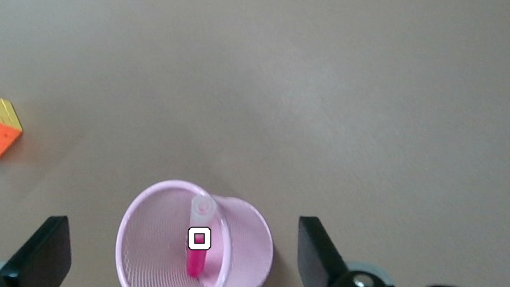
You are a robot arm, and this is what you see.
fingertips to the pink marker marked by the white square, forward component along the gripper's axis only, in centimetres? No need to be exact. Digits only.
10
